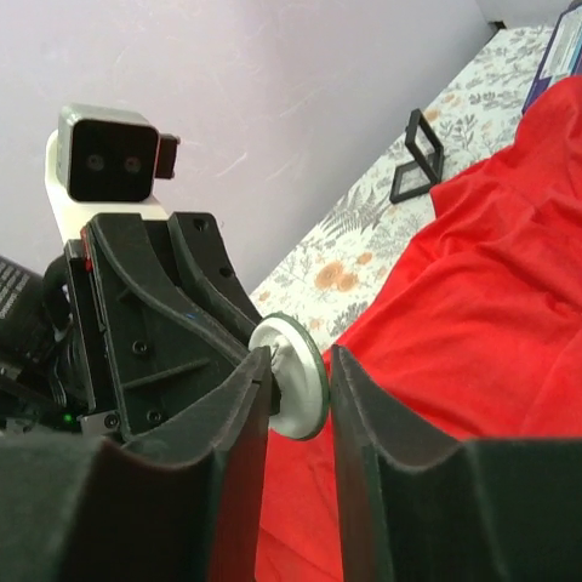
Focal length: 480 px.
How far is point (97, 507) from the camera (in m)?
0.038
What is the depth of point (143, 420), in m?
0.191
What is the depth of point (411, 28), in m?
0.733
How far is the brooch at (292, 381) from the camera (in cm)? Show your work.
Physical span ≈ 4.2 cm
Edges: (275, 313), (307, 438)
Span in pixels = √((307 − 275)² + (438 − 313)²) = 129 px
Depth = focal length × physical span / span in pixels = 480 × 4.2 / 129 = 15.6 cm
